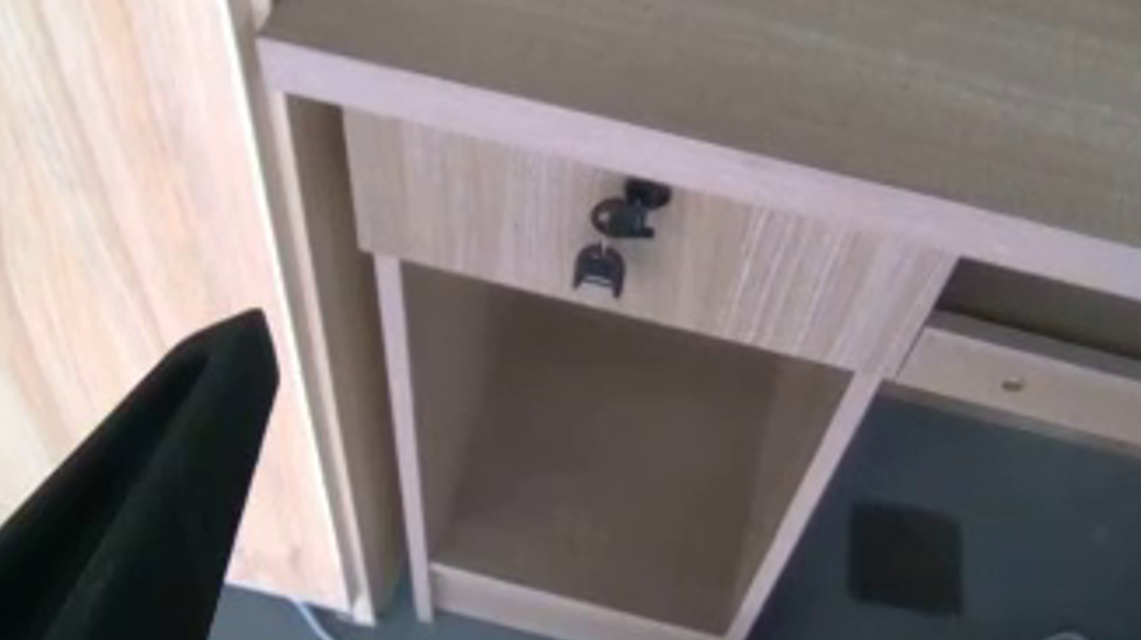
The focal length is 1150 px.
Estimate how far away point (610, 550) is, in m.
1.020
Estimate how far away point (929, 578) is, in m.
1.178
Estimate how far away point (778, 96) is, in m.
0.502
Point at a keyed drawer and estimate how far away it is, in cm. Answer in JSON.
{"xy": [775, 281], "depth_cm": 55.7}
